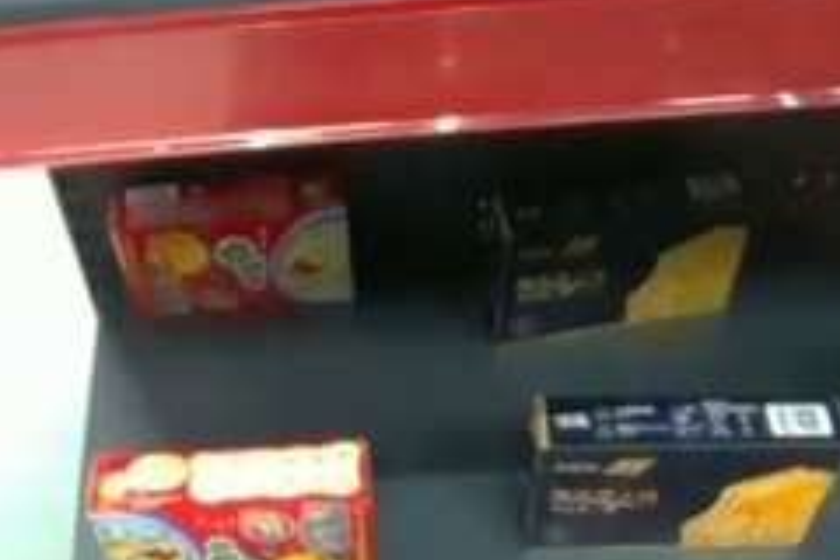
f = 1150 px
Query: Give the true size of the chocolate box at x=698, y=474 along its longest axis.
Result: 7 in.
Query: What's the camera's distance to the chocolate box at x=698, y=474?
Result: I'd say 26 in.
